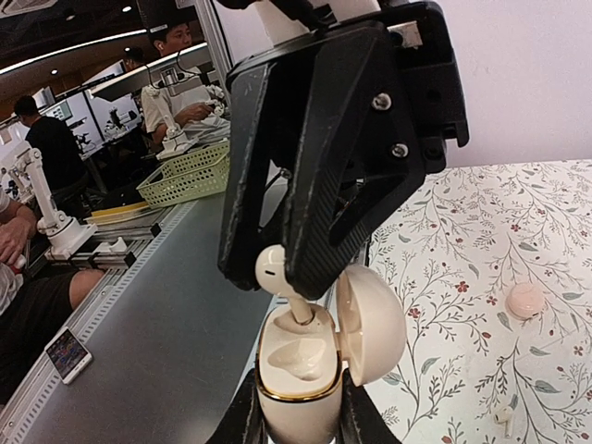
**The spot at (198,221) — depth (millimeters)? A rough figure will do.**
About 729 mm

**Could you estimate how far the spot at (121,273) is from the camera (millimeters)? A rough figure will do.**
About 624 mm

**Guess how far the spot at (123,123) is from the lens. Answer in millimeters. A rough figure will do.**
About 3357 mm

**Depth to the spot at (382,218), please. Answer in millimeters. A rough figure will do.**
About 106 mm

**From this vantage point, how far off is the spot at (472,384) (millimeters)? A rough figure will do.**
About 261 mm

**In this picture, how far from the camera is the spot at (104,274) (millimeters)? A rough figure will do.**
About 641 mm

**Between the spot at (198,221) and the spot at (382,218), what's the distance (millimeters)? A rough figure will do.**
About 677 mm

